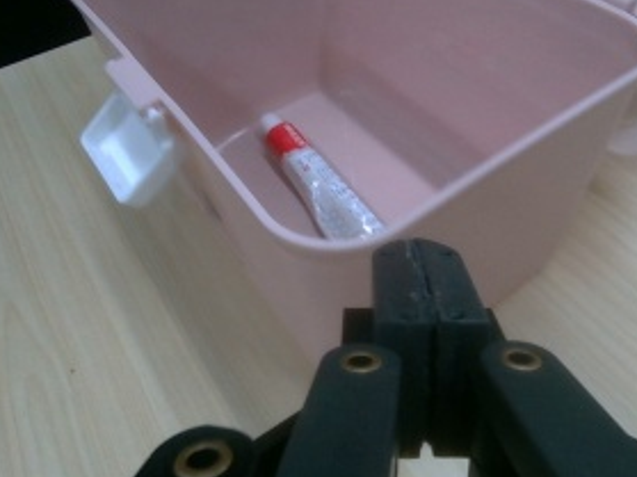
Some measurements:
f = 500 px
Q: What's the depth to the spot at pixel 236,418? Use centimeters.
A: 23.2 centimeters
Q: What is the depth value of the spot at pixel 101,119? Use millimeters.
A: 204 millimeters
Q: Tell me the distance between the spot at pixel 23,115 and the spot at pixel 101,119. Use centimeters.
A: 22.9 centimeters
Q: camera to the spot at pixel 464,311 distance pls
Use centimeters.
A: 7.6 centimeters
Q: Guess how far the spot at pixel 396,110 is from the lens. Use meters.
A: 0.337 meters
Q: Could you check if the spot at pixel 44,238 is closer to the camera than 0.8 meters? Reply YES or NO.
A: YES
